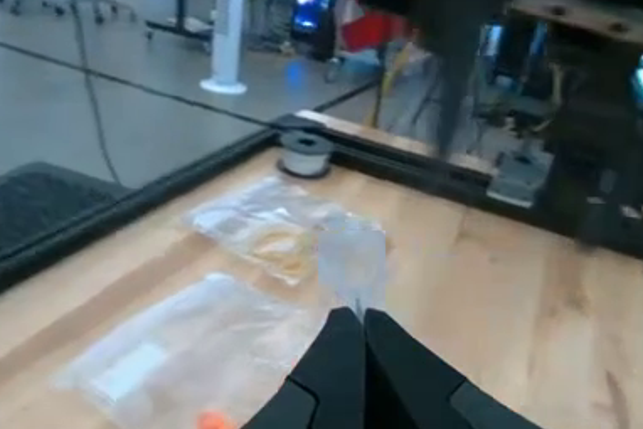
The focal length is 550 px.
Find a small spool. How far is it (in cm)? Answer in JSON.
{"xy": [307, 150], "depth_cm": 66.0}
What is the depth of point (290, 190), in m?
0.62
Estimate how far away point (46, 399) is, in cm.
31.7
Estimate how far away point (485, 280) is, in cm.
50.9
